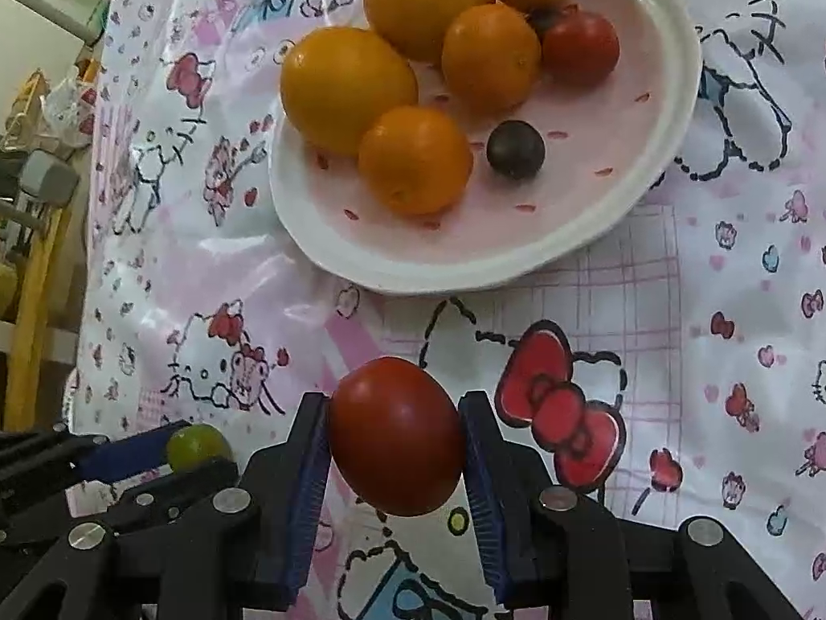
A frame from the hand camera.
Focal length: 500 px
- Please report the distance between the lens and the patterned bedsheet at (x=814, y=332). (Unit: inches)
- 4.5 in.
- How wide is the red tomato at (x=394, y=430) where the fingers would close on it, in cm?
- 3.0 cm.
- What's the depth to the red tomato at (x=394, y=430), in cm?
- 10.4 cm.
